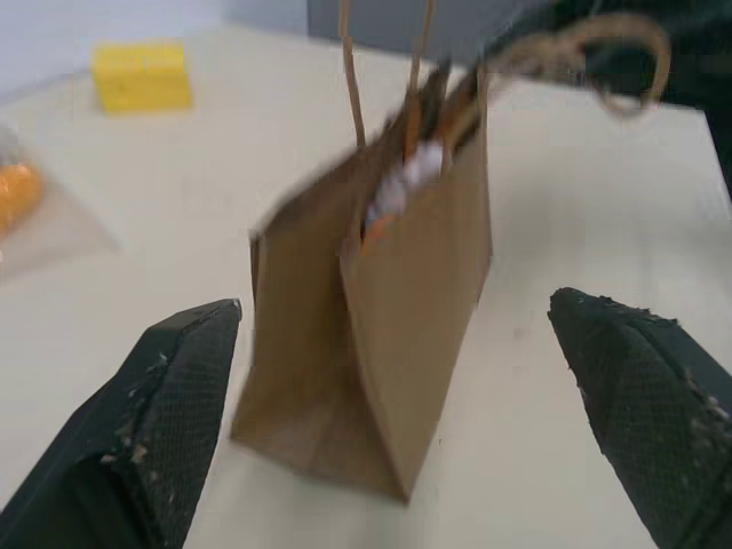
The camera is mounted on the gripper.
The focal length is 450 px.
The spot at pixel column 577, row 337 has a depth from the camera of 90 millimetres.
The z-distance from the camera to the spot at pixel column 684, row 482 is 64 millimetres.
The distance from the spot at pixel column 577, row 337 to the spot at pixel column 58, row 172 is 471 millimetres.
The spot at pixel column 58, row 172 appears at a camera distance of 413 millimetres.
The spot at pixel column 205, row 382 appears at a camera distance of 80 millimetres.
